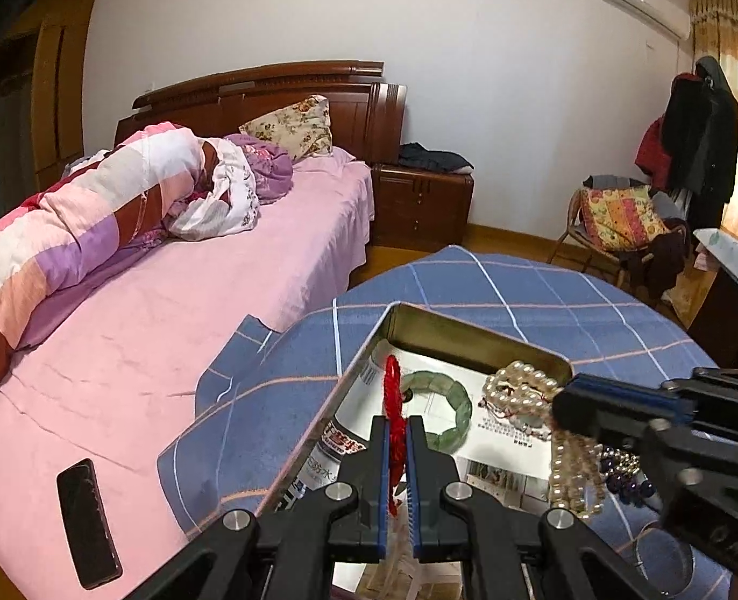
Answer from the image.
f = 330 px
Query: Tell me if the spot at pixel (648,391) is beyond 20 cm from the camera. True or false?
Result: False
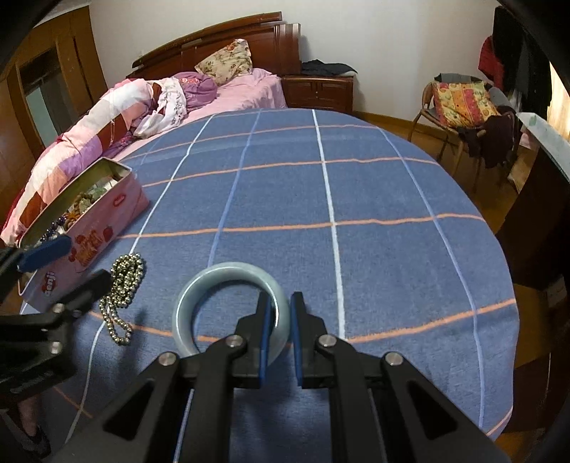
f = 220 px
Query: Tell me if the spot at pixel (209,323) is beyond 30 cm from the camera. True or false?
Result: False
